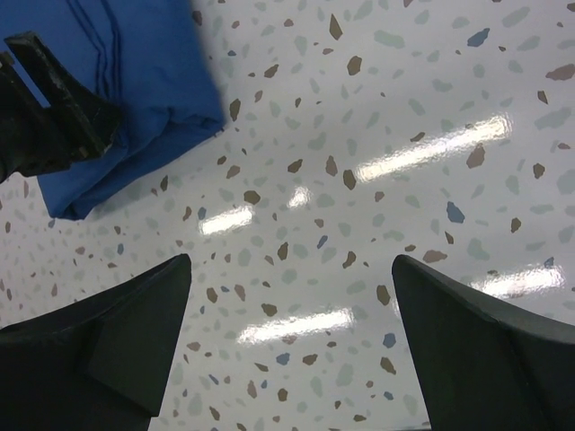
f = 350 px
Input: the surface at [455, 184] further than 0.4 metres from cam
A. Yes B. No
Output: B
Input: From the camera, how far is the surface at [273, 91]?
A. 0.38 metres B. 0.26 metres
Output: A
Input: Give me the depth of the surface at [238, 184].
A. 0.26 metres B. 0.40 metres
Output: B
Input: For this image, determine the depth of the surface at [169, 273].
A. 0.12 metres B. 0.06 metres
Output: A
